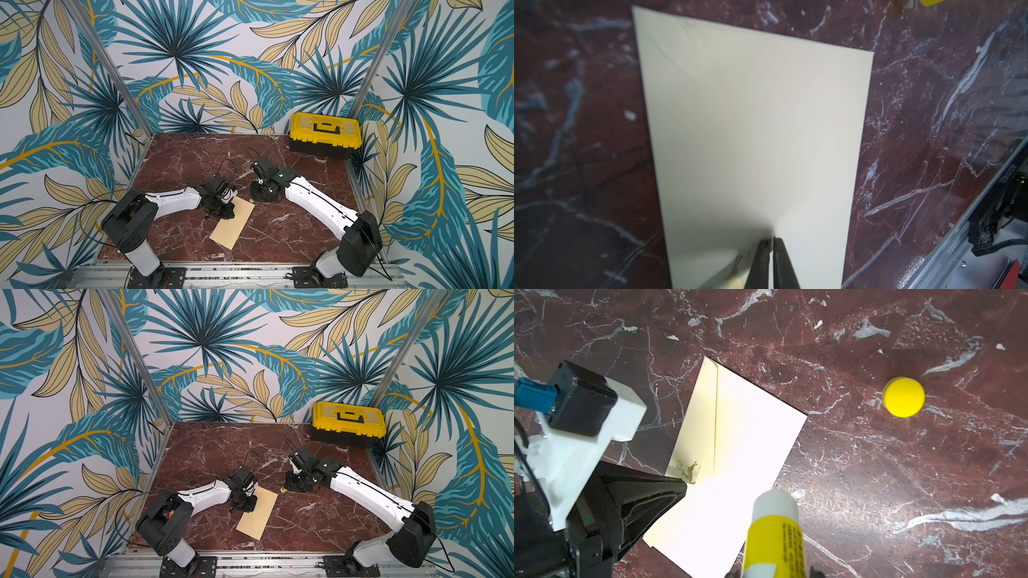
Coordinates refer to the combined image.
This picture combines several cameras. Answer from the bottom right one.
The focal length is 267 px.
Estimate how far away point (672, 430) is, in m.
0.282
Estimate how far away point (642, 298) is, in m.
0.266
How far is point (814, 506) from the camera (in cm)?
24.4
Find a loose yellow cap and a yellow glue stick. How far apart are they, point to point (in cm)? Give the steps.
Loose yellow cap: pixel (904, 397), depth ≈ 18.2 cm
Yellow glue stick: pixel (775, 560), depth ≈ 9.3 cm
Gap in the image plane ≈ 10.9 cm
Depth gap = 18.2 - 9.3 = 8.9 cm
Total distance = sqrt(gap in the image plane^2 + depth gap^2) = sqrt(10.9^2 + 8.9^2) = 14.1 cm
